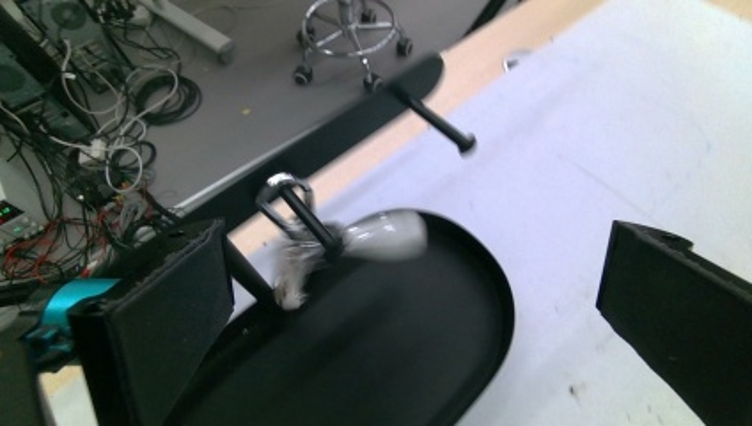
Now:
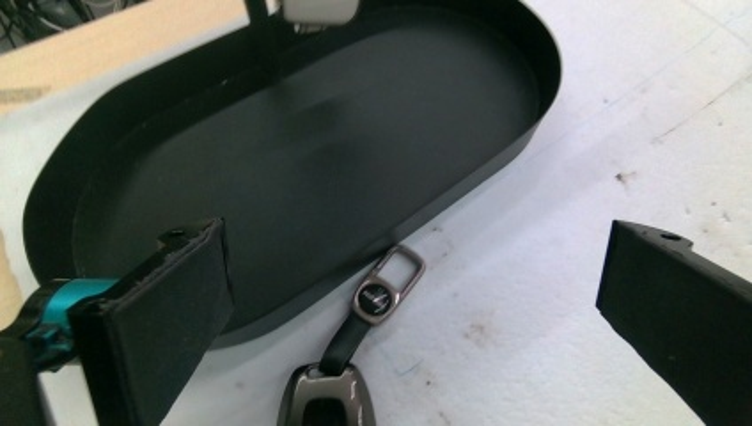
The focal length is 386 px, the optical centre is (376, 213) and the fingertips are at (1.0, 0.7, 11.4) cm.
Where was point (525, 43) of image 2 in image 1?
[487, 265]
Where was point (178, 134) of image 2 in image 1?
[214, 390]
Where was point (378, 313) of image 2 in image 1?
out of view
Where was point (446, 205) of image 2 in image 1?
out of view
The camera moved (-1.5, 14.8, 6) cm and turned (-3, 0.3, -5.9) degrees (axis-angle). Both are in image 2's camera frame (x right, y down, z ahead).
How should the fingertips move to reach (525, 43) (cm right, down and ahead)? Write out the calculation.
Same point in image 1: (487, 265)
Lens distortion: small
Without the rotation = (487, 265) rotated by (3, -0.3, 5.9) degrees = (479, 255)
Shift in y = 255 - 43 = 212 px
Pixels from centre = 255 - 213 = 42 px
Depth = (focal length * move down - pixels from centre * move ahead) / shift = (386 * 14.8 - 42 * 6) / 212 = (5712.8 - 252) / 212 = 5460.8 / 212 = 25.8 cm
Right of the camera = (x - centre x) * depth / focal length = (525 - 376) * 25.8 / 386 = 10.0 cm
Down from the camera = (y - centre y) * depth / focal length = (43 - 213) * 25.8 / 386 = -11.4 cm
From the fingertips = (right, down, depth) - fingertips = (10.0, -11.4, 25.8) - (1.0, 0.7, 11.4) = (9.0, -12.1, 14.4) cm
Between the fingers? no
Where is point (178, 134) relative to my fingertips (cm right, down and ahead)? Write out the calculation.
Same point in image 1: (214, 390)
Lens distortion: small
Without the rotation = (214, 390) rotated by (3, -0.3, 5.9) degrees = (199, 349)
Shift in y = 349 - 134 = 215 px
Pixels from centre = 349 - 213 = 136 px
Depth = (focal length * move down - pixels from centre * move ahead) / shift = (386 * 14.8 - 136 * 6) / 215 = (5712.8 - 816) / 215 = 4896.8 / 215 = 22.8 cm
Right of the camera = (x - centre x) * depth / focal length = (178 - 376) * 22.8 / 386 = -11.7 cm
Down from the camera = (y - centre y) * depth / focal length = (134 - 213) * 22.8 / 386 = -4.7 cm
From the fingertips = (right, down, depth) - fingertips = (-11.7, -4.7, 22.8) - (1.0, 0.7, 11.4) = (-12.7, -5.4, 11.4) cm
Between the fingers? no
